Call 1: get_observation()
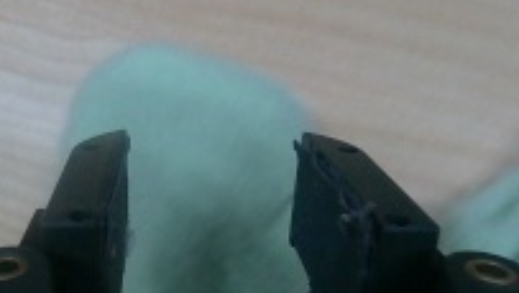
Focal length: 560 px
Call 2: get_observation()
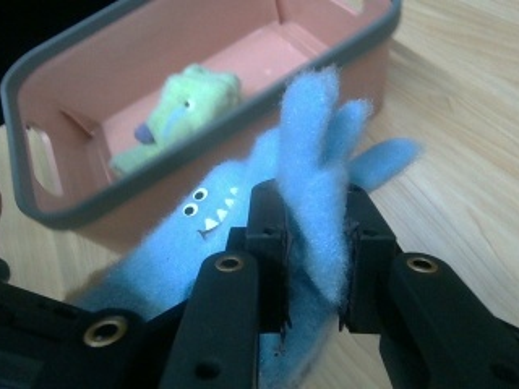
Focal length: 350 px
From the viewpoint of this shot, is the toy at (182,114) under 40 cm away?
yes
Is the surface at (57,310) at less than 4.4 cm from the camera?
no
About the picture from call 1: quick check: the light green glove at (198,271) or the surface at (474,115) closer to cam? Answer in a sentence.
The light green glove at (198,271) sits closer.
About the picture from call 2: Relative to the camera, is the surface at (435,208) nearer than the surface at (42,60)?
yes
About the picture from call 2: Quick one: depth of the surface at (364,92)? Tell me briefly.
Around 25.1 cm.
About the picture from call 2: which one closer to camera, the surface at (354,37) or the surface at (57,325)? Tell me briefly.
the surface at (57,325)
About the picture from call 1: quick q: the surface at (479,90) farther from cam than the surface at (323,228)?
yes
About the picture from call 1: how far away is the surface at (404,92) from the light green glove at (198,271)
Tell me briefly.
Looks like 10.0 cm.
